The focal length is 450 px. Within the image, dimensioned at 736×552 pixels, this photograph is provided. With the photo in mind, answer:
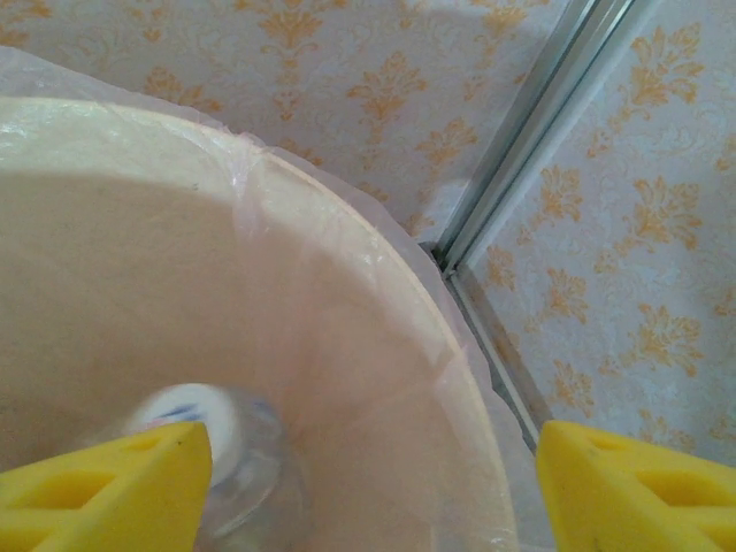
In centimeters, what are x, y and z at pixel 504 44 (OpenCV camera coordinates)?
(9.3, -16.1, 31.5)

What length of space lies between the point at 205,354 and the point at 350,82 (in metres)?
0.205

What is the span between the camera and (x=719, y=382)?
0.970ft

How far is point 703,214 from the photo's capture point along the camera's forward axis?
0.280m

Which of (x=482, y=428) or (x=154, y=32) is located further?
(x=154, y=32)

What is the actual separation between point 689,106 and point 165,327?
13.75 inches

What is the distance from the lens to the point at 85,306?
0.243 meters

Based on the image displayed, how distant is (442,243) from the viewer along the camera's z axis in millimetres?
532

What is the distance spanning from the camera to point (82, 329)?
0.258 m

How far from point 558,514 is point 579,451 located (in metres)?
0.017

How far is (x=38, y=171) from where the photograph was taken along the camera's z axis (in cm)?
17.1

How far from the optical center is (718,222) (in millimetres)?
273

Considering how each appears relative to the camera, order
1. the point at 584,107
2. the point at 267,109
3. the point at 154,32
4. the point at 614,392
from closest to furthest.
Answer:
the point at 154,32 → the point at 267,109 → the point at 584,107 → the point at 614,392

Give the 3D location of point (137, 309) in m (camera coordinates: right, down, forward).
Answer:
(-0.136, 0.022, 0.259)

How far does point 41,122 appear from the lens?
6.18 inches

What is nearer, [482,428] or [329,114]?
[482,428]

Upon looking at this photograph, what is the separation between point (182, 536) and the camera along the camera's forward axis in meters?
0.081

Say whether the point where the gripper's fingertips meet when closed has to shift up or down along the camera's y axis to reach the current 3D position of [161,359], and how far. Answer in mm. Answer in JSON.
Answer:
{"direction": "down", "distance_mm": 24}

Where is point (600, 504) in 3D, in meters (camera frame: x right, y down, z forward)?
(0.036, 0.036, 0.069)

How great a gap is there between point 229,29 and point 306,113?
0.077 metres

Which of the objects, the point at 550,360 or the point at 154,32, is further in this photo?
the point at 550,360

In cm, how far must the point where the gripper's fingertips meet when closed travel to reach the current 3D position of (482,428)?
4.2

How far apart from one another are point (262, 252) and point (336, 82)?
15.2 centimetres

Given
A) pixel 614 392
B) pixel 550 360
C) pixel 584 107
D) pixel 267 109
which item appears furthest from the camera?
pixel 550 360

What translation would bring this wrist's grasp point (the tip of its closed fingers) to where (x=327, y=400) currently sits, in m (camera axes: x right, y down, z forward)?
(-0.024, 0.032, 0.143)

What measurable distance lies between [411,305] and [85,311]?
200 mm

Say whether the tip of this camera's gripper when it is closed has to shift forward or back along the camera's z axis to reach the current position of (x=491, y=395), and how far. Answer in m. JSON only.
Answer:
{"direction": "forward", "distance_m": 0.036}
